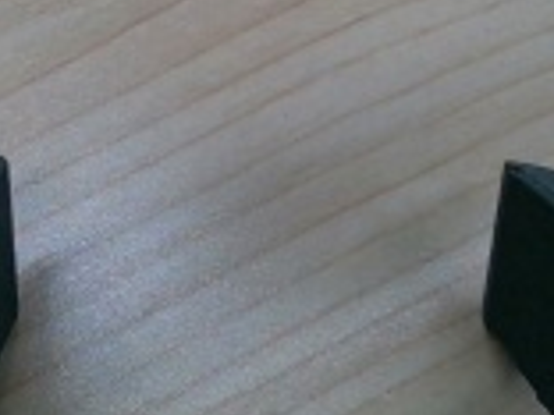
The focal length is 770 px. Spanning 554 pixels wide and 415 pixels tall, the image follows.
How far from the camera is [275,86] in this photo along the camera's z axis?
0.127 metres

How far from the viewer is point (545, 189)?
0.086 metres

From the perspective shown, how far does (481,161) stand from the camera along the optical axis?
0.125 metres

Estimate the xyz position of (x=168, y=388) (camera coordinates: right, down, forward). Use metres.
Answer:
(-0.015, 0.024, 0.103)

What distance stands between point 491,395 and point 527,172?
35 mm

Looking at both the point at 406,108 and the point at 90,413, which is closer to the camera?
the point at 90,413

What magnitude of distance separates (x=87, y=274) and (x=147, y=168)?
0.064 feet

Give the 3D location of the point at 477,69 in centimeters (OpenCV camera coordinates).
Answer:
(3.3, -2.3, 13.3)

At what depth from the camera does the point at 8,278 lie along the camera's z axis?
9.3cm

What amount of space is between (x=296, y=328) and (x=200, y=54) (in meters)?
0.049

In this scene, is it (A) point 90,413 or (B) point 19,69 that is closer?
(A) point 90,413

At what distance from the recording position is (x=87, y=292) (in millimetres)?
108

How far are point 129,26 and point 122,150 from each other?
0.081ft

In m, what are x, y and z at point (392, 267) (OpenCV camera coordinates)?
(0.016, 0.009, 0.115)

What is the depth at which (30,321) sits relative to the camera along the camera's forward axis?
105mm

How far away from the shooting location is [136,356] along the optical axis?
10.5 cm

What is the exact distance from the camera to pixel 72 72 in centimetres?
12.4

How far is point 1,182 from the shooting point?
0.285 ft

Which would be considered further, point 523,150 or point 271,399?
point 523,150
